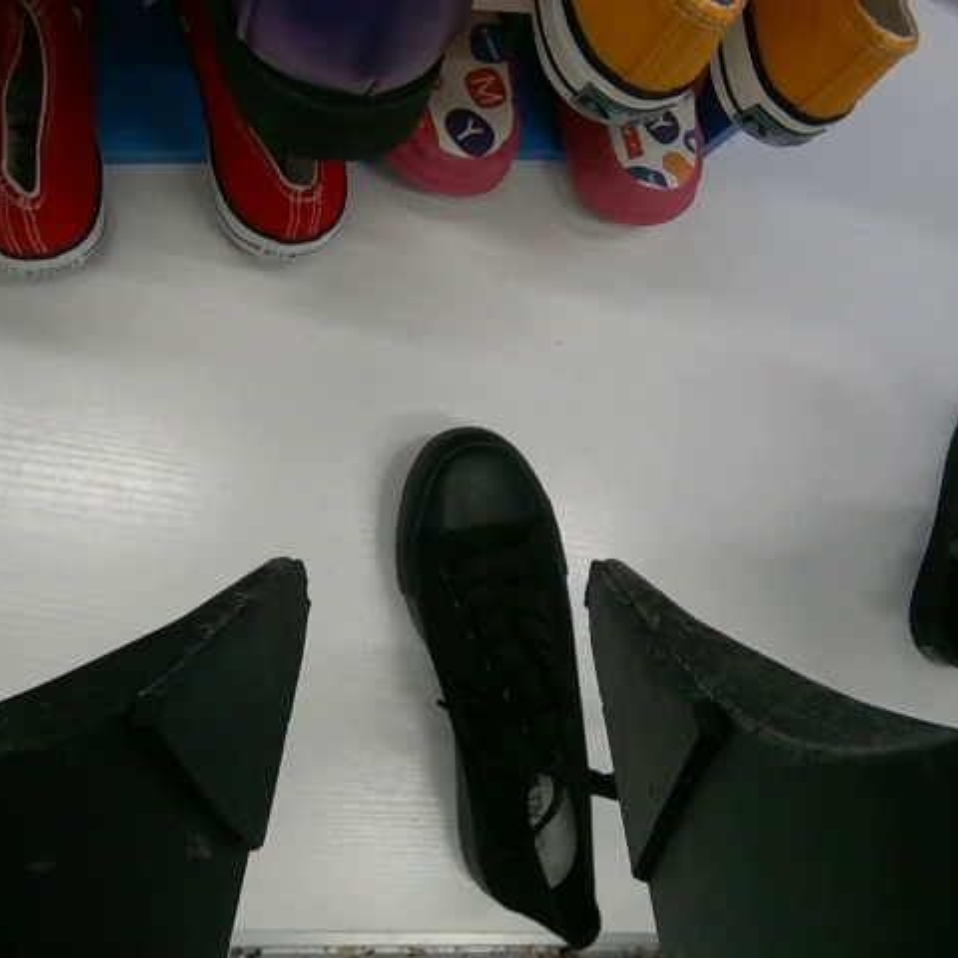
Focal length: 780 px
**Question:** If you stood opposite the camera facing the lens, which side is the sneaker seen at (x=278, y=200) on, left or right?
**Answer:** right

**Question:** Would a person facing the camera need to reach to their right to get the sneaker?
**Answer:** yes

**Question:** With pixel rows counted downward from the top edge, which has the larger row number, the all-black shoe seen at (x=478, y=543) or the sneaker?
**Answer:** the all-black shoe

